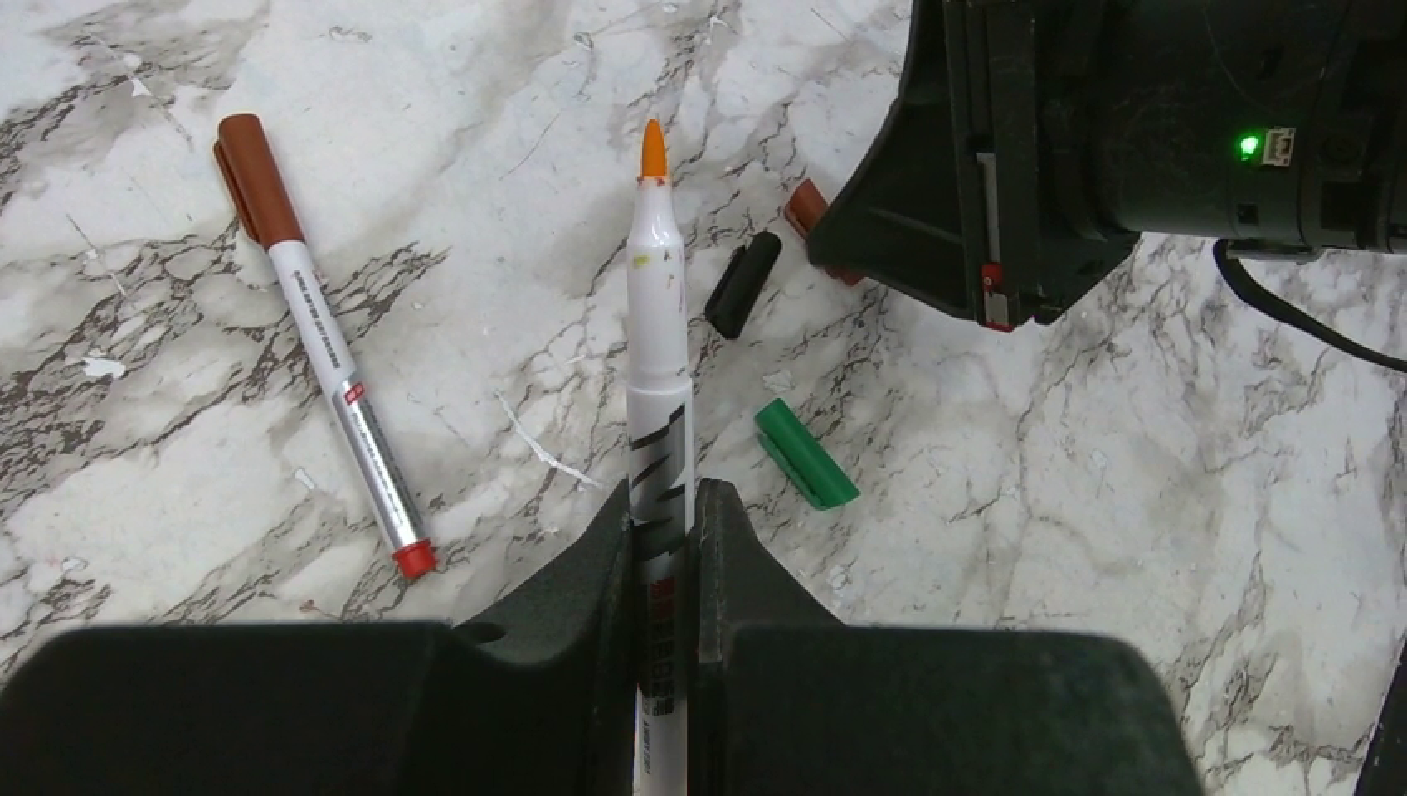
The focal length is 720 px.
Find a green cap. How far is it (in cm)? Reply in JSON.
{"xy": [798, 455], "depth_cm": 23.4}
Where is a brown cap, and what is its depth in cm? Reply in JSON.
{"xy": [241, 145], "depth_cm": 20.2}
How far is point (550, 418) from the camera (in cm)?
22.0
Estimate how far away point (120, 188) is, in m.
0.198
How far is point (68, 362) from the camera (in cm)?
18.3
